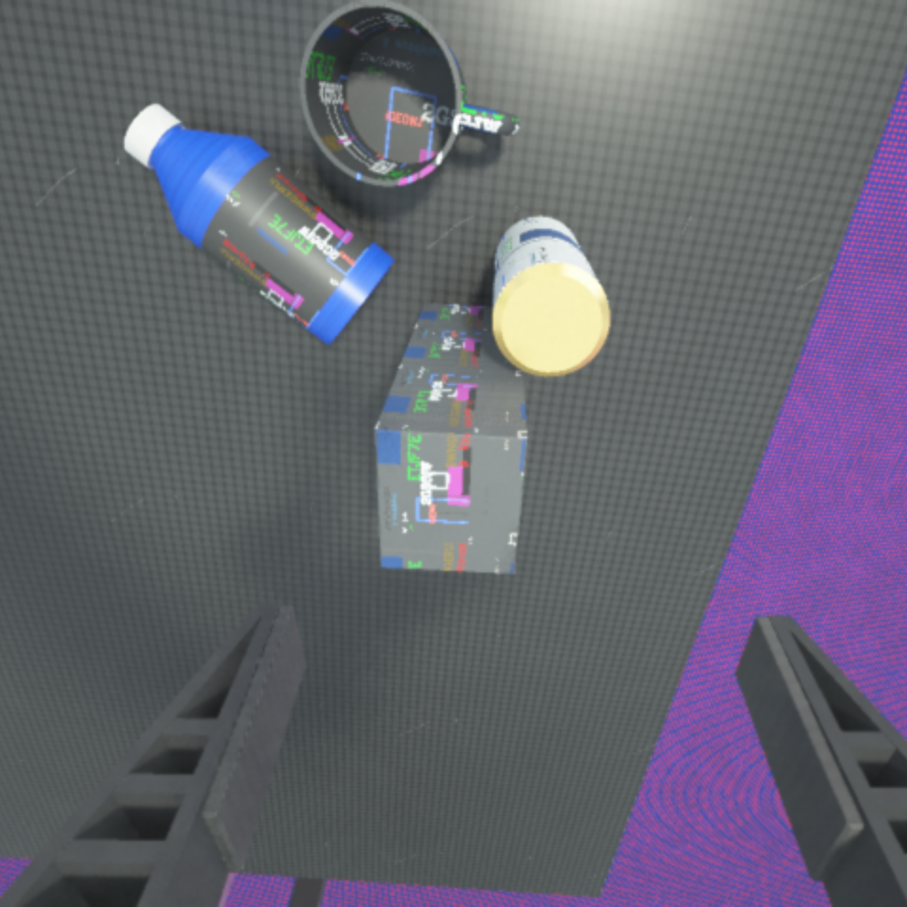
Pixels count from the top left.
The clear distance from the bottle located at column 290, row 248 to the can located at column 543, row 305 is 6 centimetres.
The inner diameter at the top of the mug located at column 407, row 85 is 7 centimetres.
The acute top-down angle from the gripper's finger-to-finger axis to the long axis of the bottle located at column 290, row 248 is 40 deg.
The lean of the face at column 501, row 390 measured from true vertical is 0 deg.
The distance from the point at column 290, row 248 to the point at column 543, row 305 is 15 centimetres.
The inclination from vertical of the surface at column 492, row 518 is 90 deg.
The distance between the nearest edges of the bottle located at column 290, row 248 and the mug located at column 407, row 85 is 3 centimetres.
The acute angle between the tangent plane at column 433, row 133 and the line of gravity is 90 deg.
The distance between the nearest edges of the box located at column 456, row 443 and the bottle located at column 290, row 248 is 3 centimetres.
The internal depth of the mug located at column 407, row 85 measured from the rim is 8 centimetres.
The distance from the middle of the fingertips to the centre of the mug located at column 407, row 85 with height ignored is 11 centimetres.
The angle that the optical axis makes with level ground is 60 deg.
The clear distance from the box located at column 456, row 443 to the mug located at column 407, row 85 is 8 centimetres.
